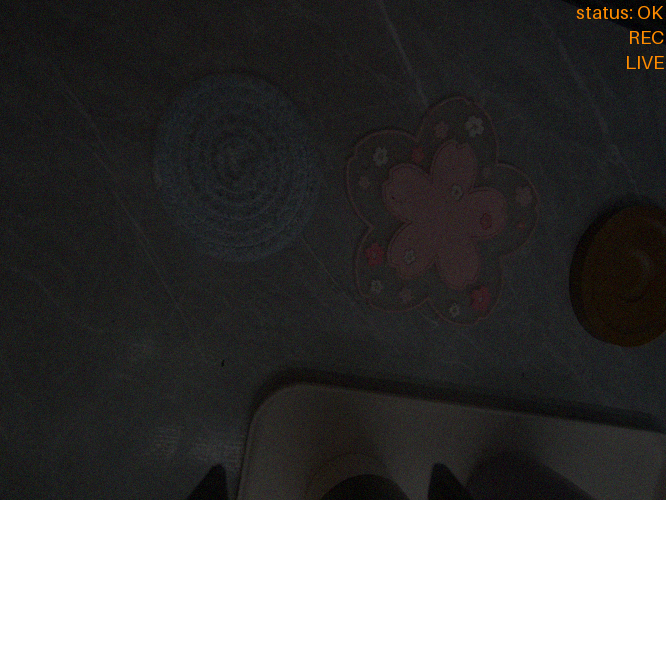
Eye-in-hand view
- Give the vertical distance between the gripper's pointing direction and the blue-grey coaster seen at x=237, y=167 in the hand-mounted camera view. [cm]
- 5.4 cm up
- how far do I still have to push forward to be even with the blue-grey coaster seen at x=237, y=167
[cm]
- 16.8 cm
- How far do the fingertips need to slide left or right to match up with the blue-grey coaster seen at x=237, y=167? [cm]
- 5.6 cm left
